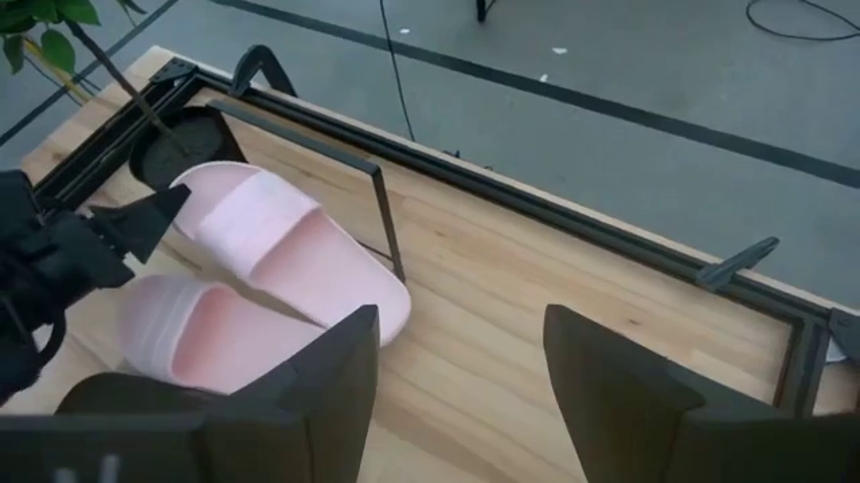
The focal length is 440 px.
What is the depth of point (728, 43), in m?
1.728
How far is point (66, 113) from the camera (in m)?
2.180
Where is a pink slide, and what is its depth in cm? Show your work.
Position in the image: (264, 227)
Opposite edges: (188, 169), (396, 332)
Apparent size = √((396 − 188)² + (332 − 169)²) = 264 px
Real size ≈ 25.4 cm
Distance = focal length × real size / apparent size = 440 × 25.4 / 264 = 42.3 cm
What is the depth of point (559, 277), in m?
0.474
